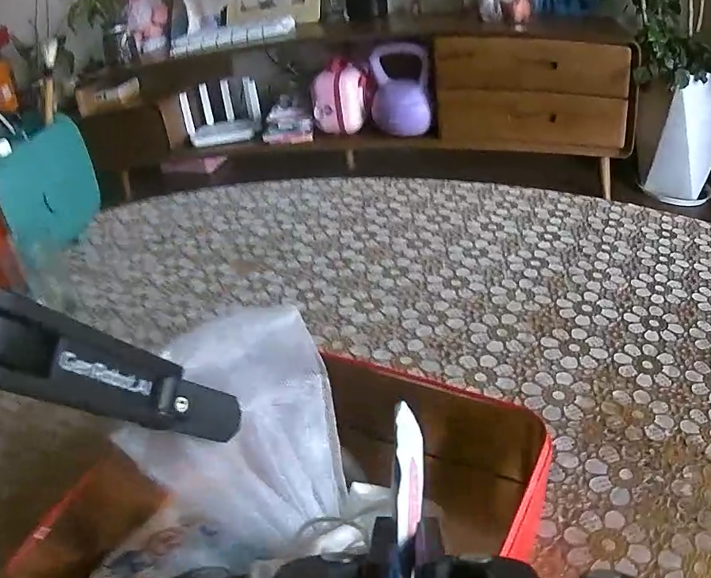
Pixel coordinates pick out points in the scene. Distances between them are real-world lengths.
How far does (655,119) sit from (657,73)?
0.502 feet

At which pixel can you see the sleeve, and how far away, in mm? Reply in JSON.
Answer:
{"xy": [262, 408], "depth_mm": 221}

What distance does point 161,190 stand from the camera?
193.2 cm

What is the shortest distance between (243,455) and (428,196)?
39.1cm

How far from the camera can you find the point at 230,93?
182.5 cm

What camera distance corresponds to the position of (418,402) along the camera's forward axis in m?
0.27

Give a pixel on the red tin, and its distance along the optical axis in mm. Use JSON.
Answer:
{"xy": [535, 480], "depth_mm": 209}

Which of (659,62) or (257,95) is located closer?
(659,62)

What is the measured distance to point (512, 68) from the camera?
140.3 centimetres

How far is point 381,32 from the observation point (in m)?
1.51

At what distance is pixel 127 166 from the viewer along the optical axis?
191.1 cm

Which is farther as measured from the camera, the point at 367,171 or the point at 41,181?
the point at 367,171

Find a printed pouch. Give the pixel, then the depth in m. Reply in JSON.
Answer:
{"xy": [143, 555], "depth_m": 0.241}

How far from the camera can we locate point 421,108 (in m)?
1.55

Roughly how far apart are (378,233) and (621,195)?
1276mm

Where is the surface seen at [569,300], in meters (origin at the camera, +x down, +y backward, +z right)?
(0.005, -0.401, 0.151)

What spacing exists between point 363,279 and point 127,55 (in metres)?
1.76

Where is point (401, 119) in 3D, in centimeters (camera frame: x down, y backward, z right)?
(-46.6, -156.6, 11.8)

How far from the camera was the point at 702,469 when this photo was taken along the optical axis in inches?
10.48

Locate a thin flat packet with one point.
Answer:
(408, 456)
